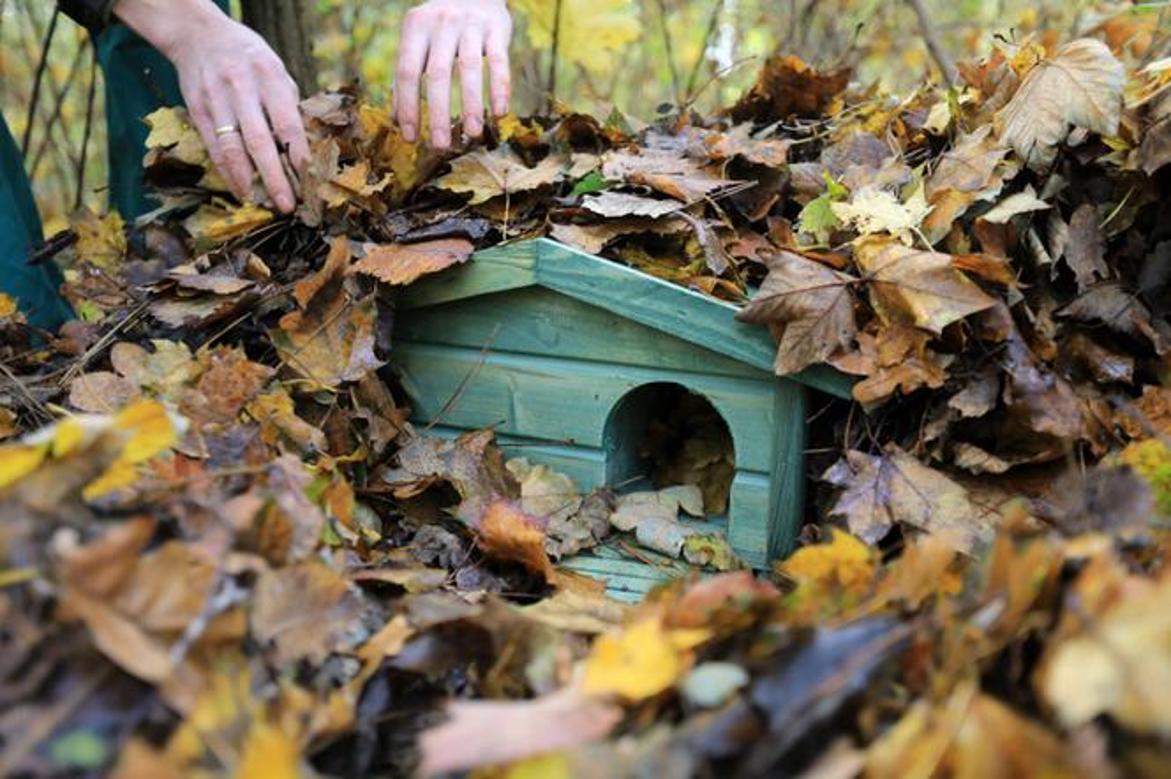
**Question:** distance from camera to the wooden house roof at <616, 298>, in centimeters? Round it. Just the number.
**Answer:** 116

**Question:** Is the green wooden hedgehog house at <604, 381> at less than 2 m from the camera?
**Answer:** yes

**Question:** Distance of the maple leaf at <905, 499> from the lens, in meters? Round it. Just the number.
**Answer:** 1.09

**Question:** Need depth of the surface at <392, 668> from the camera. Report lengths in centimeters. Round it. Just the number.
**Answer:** 88

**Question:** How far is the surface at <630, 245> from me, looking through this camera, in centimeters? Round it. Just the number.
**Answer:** 121

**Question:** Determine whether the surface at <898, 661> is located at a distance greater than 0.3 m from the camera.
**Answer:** yes

